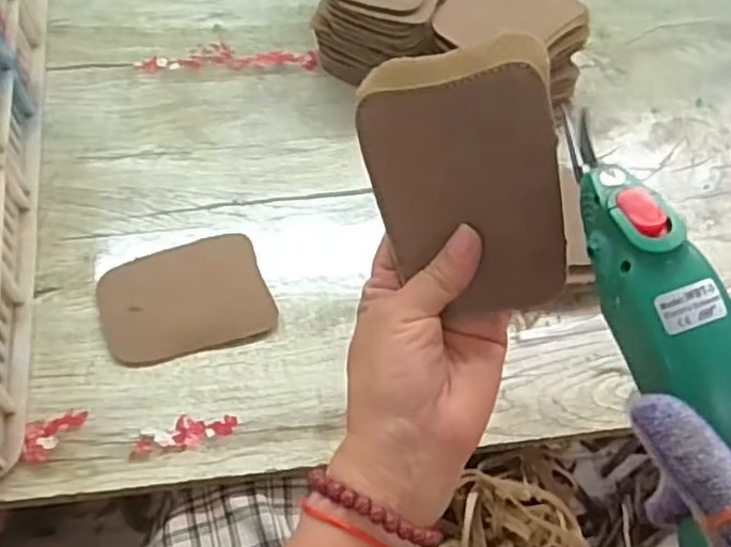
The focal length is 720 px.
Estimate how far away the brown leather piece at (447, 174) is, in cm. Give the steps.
Opposite edges: (462, 48), (460, 314)
Real span ≈ 12.3 cm
Span in the image = sqrt((462 - 460)^2 + (314 - 48)^2) = 266 px
Depth = focal length * real span / span in the image = 720 * 12.3 / 266 = 33.3 cm
